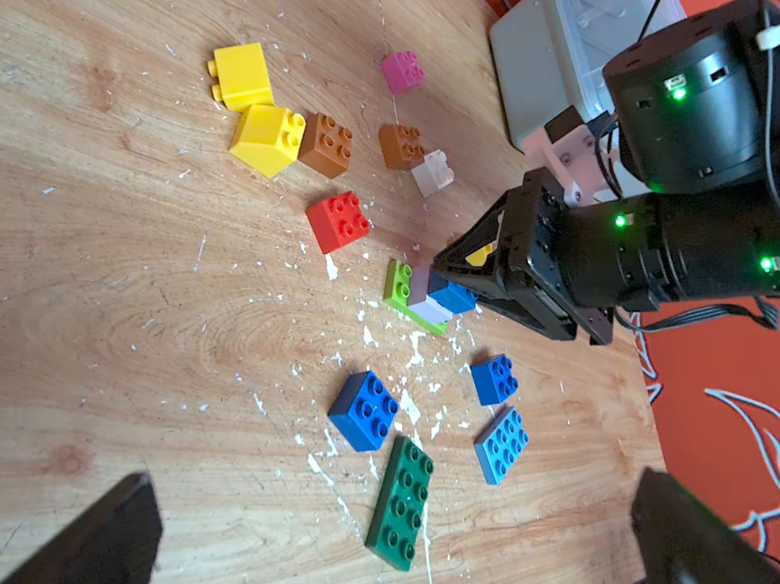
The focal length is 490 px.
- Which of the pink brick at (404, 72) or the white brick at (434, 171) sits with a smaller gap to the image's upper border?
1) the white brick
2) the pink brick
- 2
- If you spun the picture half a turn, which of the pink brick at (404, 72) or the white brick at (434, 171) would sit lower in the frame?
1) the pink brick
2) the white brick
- 1
